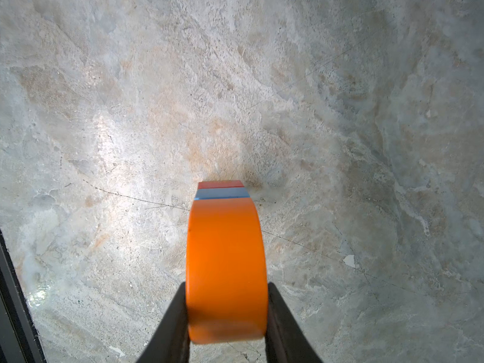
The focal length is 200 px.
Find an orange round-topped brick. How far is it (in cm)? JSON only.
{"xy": [225, 252], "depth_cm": 8.1}
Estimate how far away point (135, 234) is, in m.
0.232
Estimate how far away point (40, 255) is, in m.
0.226
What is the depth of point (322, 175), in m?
0.242
